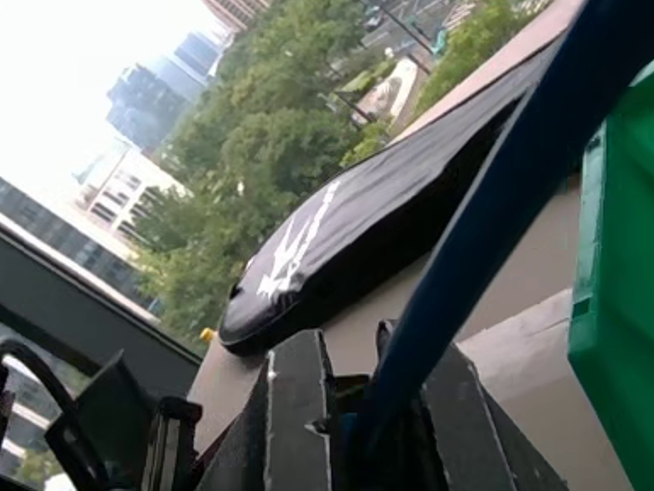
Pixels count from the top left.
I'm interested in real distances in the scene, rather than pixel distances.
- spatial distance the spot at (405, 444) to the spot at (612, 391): 5.3 inches
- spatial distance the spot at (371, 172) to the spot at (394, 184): 2.8 inches
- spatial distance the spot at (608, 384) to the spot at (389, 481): 5.2 inches
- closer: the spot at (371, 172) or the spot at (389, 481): the spot at (389, 481)
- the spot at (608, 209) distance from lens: 8.9 inches
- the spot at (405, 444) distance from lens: 2.9 inches
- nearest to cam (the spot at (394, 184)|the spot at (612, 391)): the spot at (612, 391)
